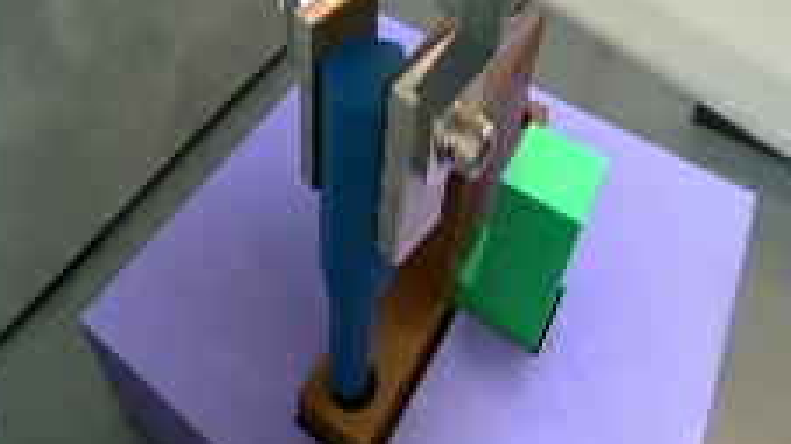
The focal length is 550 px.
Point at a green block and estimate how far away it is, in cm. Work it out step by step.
Position in the image: (537, 232)
Endpoints: (492, 221), (571, 249)
Span in pixels = sqrt((571 - 492)**2 + (249 - 221)**2) = 84 px
Real span ~ 2.8 cm
Depth = focal length * real span / span in pixels = 550 * 2.8 / 84 = 18.3 cm
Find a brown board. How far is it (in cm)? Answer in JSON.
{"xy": [414, 344], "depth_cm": 21.4}
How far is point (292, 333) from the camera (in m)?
0.23
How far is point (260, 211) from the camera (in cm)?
26.4
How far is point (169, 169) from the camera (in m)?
0.36
